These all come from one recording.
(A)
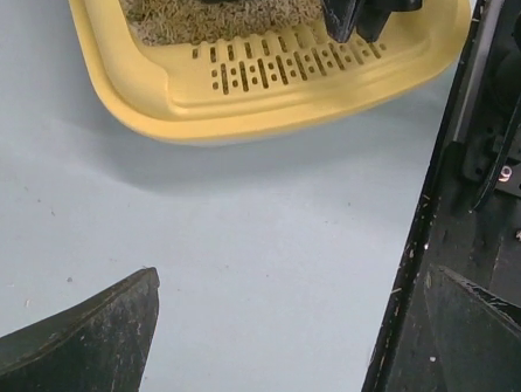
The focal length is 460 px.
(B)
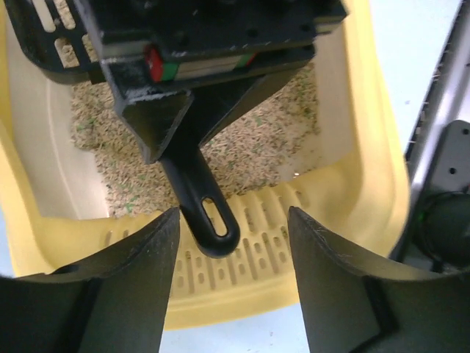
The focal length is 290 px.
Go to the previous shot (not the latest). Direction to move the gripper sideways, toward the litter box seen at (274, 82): left.
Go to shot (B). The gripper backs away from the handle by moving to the right.
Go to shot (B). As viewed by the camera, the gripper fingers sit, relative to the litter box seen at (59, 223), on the right.
